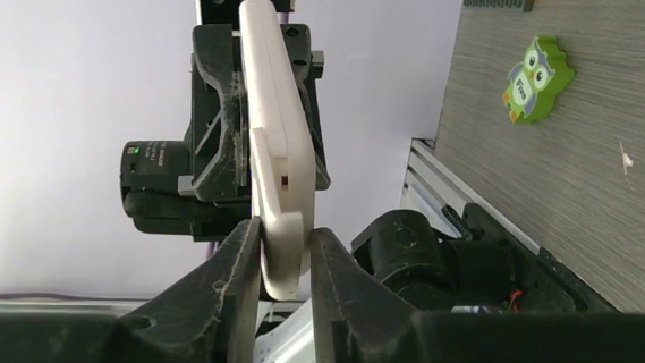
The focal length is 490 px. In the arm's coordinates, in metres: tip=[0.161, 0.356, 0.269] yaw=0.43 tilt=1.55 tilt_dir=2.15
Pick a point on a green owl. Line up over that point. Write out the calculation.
Green owl: at (541, 76)
Where the gripper would land: right of the picture
Gap right in the picture ≈ -0.144 m
Gap up in the picture ≈ 0.222 m
Picture right, in the arm's axes = (cos(yaw), sin(yaw)) = (cos(0.43), sin(0.43)) = (0.909, 0.417)
Picture up, in the arm's axes = (-sin(yaw), cos(yaw)) = (-0.417, 0.909)
Move = gap right * picture right + gap up * picture up = -0.144 * (0.909, 0.417) + 0.222 * (-0.417, 0.909) = (-0.223, 0.142) m
Goal = tip + move = (0.161, 0.356) + (-0.223, 0.142) = (-0.062, 0.498) m
Distance to move = sqrt((-0.223)^2 + 0.142^2) = 0.264 m
Lined up to begin with (within 0.02 m)? 0.264 >= 0.02, so no
